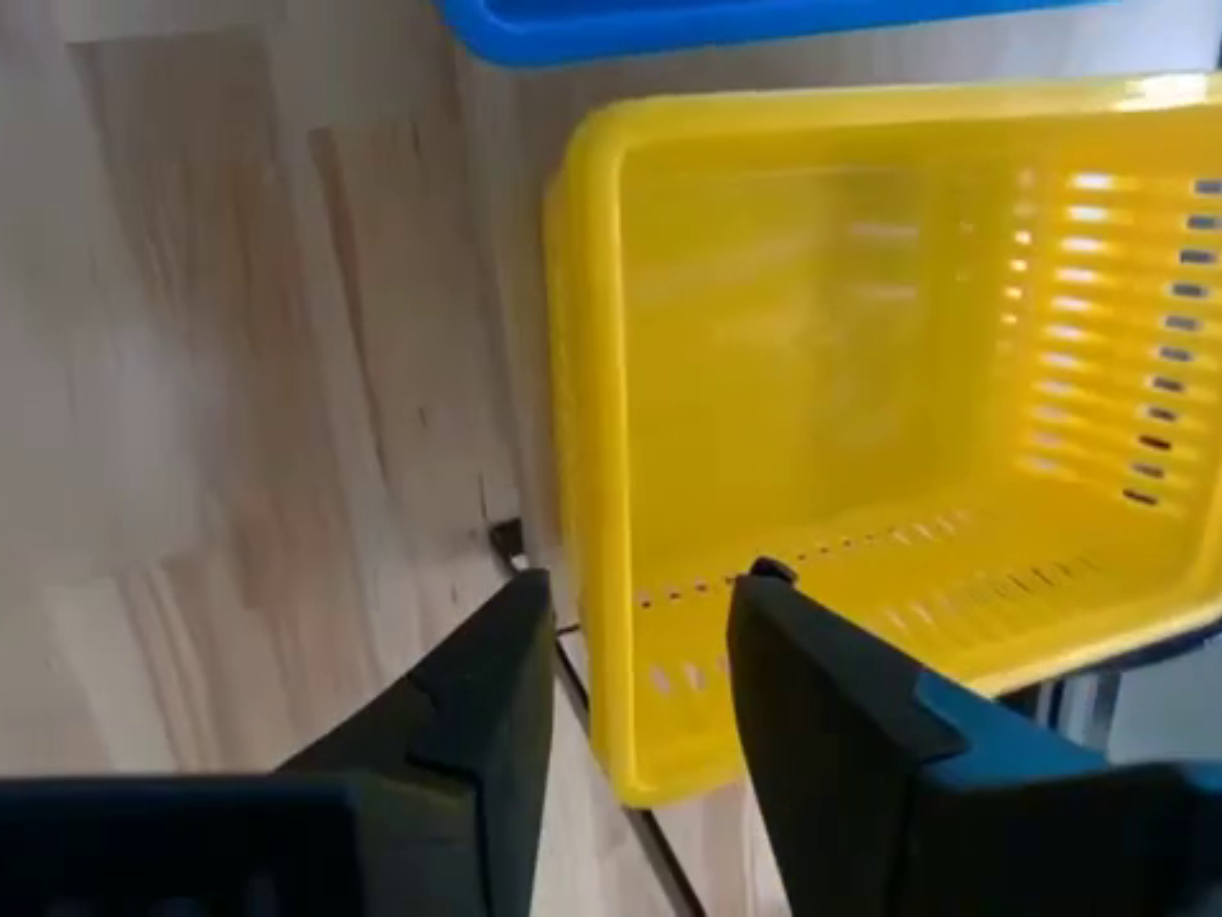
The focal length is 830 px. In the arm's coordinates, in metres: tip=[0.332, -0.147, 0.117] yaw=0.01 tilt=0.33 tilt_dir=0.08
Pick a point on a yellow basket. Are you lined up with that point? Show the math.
Yellow basket: at (940, 306)
Going straight down, the gripper lands at: (574, 520)
Offset right in the picture ~ 0.134 m
Offset up in the picture ~ 0.019 m
Picture right, in the arm's axes = (cos(yaw), sin(yaw)) = (cos(0.01), sin(0.01)) = (1.000, 0.010)
Picture up, in the arm's axes = (-sin(yaw), cos(yaw)) = (-0.010, 1.000)
Move = offset right * picture right + offset up * picture up = 0.134 * (1.000, 0.010) + 0.019 * (-0.010, 1.000) = (0.134, 0.020) m
Goal = tip + move = (0.332, -0.147) + (0.134, 0.020) = (0.466, -0.127) m
Length of the move = sqrt(0.134**2 + 0.020**2) = 0.135 m
Lined up (within 0.02 m)? 0.135 >= 0.02, so no
